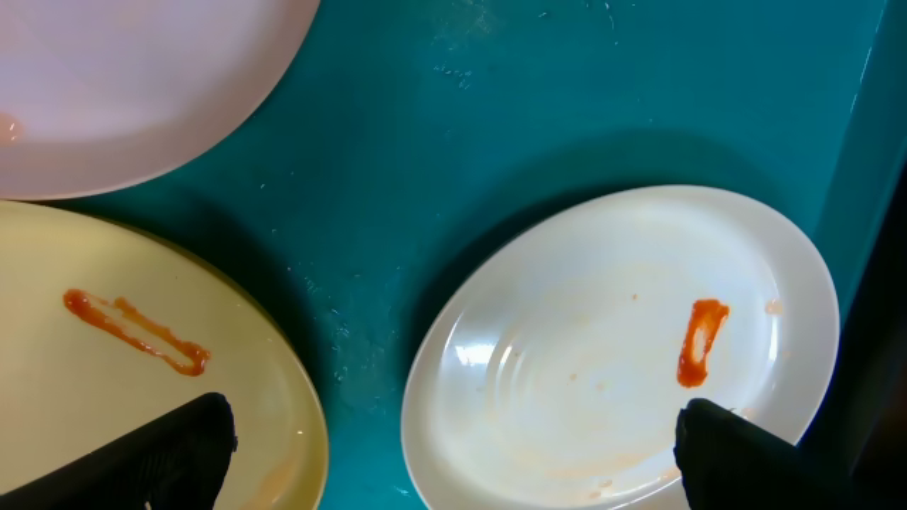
What's the fingertip-to-target distance if the target is the yellow plate near (x=87, y=388) in metres?
Answer: 0.157 m.
Please find the distance between the white plate near (x=546, y=398) and the gripper's fingertips. (Unit: metres)
Answer: 0.119 m.
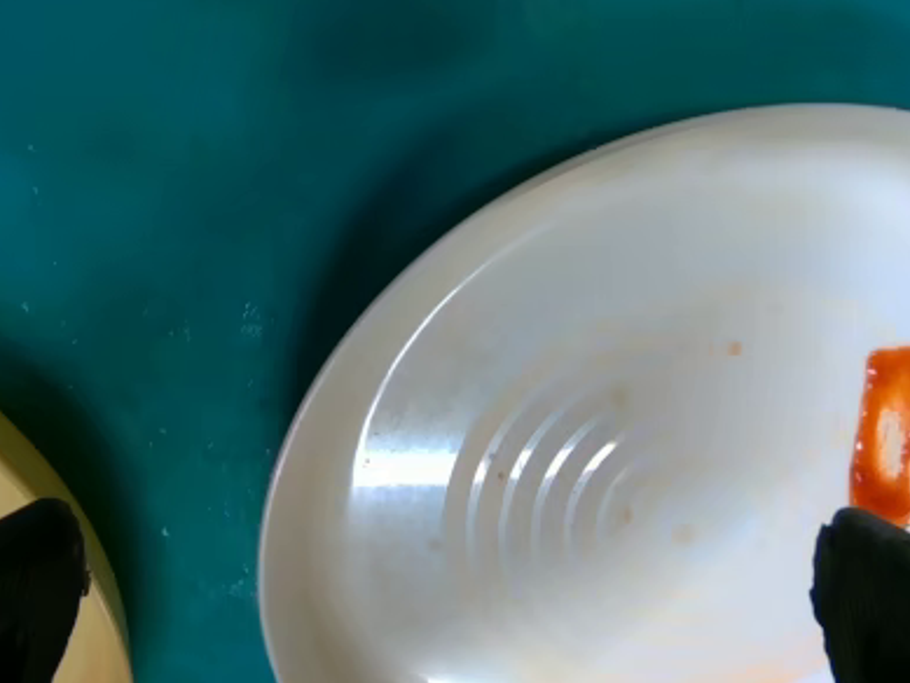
What's the fingertip-to-target distance if the target is the white plate near (x=557, y=490) in metres?
Answer: 0.071 m.
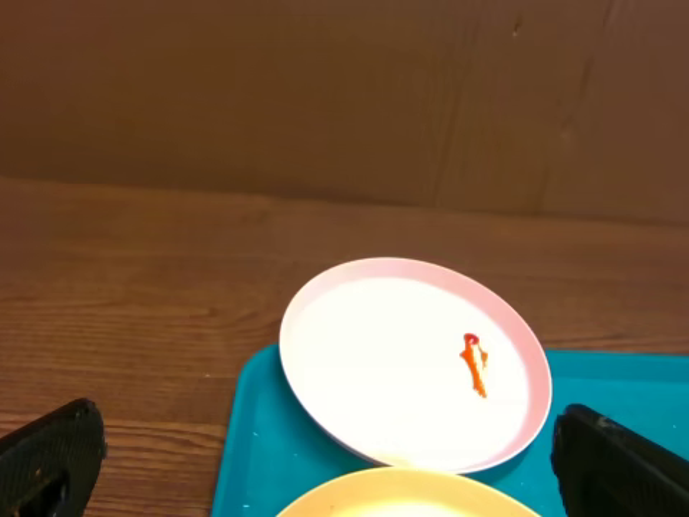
What's the fingertip-to-target distance if the target is the yellow plate near (x=392, y=490) in metres?
Answer: 0.178 m.
